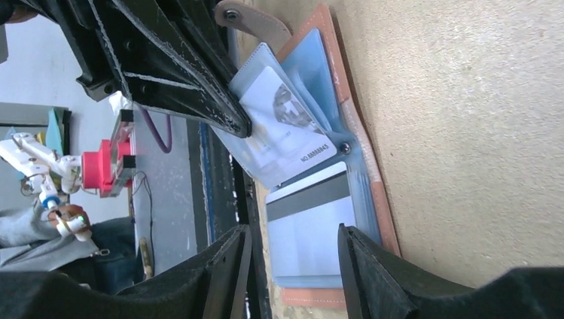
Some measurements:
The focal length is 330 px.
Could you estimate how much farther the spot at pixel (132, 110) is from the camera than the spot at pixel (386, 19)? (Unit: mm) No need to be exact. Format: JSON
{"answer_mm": 620}
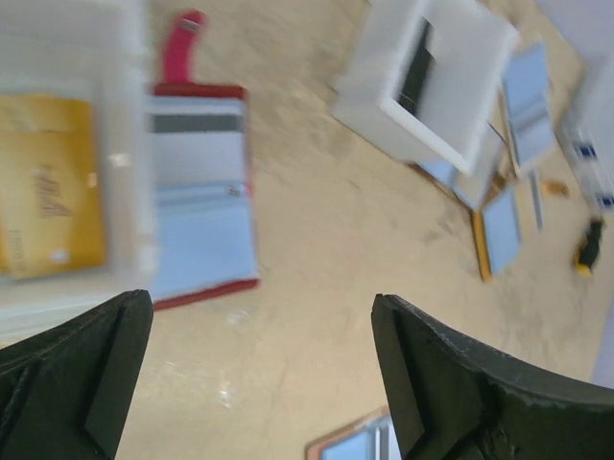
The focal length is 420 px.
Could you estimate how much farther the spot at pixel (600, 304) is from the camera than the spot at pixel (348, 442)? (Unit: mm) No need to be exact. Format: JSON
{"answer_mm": 361}
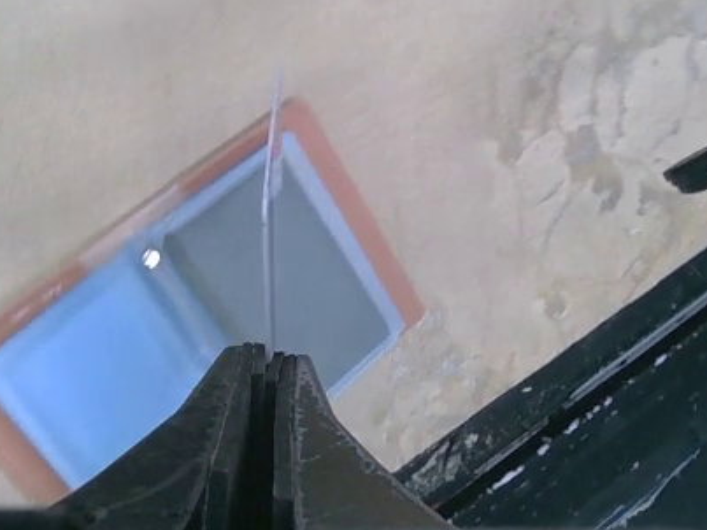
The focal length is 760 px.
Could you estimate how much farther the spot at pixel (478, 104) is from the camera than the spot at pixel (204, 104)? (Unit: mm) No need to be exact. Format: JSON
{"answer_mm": 66}
